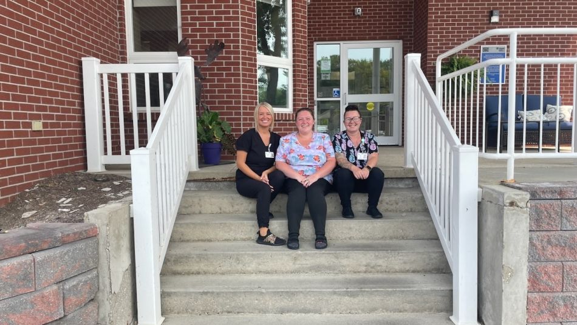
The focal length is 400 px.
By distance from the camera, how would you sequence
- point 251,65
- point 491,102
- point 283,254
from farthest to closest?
point 491,102 > point 251,65 > point 283,254

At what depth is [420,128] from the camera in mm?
3188

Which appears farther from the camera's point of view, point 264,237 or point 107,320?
point 264,237

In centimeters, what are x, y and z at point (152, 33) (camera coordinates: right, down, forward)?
(-169, -160, 495)

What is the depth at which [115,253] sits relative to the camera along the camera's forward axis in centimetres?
220

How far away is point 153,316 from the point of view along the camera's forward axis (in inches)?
91.7

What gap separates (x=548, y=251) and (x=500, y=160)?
2157 mm

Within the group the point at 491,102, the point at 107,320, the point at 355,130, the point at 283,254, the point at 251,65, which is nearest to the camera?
the point at 107,320

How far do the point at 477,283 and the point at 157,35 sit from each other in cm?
438

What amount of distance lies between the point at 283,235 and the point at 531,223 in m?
1.56

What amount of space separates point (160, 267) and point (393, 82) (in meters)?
5.77

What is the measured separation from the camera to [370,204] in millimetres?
3057

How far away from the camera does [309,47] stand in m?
7.15

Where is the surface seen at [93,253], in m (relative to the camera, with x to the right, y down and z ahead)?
(-1.02, 0.47, 2.09)

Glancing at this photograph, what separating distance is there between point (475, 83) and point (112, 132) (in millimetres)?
4948

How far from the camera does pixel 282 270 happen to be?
2668 mm

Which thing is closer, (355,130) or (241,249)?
(241,249)

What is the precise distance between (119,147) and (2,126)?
1925 millimetres

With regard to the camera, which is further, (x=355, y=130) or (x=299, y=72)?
(x=299, y=72)

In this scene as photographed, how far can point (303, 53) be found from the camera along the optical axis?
17.9 feet

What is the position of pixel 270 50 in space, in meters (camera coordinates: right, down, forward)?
(-0.23, -1.47, 5.23)

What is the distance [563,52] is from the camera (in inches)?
251

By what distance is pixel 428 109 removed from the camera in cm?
298
